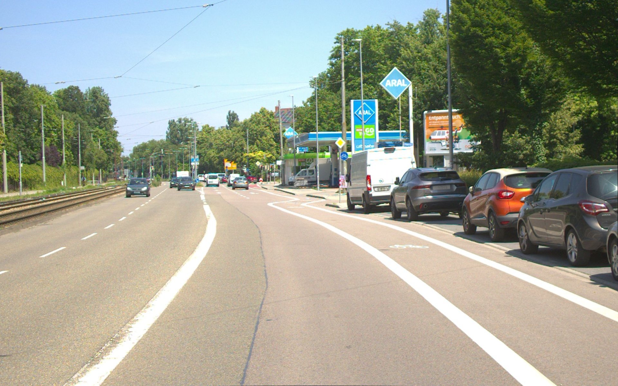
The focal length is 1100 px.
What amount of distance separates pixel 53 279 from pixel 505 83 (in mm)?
24525

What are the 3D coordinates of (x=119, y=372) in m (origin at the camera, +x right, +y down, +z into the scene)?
(-1.41, 1.38, 8.33)

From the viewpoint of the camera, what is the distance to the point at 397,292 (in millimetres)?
14295

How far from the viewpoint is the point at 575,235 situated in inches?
704

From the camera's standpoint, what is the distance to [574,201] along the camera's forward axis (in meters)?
18.4

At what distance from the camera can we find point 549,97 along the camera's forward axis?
123 ft

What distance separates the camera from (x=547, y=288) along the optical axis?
15.2 metres

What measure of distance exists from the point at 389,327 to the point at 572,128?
46.4m

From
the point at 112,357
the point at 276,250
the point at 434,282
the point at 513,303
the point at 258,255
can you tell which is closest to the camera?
the point at 112,357

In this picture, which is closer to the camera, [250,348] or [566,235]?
[250,348]

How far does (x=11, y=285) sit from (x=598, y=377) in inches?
363

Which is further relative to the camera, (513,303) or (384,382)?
(513,303)

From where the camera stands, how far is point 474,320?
38.2 ft

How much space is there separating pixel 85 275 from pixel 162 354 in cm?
766

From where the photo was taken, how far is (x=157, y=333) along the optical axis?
407 inches

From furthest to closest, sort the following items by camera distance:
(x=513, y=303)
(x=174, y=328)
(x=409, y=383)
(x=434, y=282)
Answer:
(x=434, y=282) → (x=513, y=303) → (x=174, y=328) → (x=409, y=383)

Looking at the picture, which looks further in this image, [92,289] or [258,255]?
[258,255]

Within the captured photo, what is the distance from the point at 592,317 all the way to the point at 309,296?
340cm

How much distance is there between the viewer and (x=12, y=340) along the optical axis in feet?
33.0

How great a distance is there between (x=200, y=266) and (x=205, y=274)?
140 centimetres

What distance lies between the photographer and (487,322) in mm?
11592

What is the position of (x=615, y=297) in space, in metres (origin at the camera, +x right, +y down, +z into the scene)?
(4.01, 1.40, 14.34)

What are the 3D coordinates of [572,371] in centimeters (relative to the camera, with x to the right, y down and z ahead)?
(212, 145, 882)
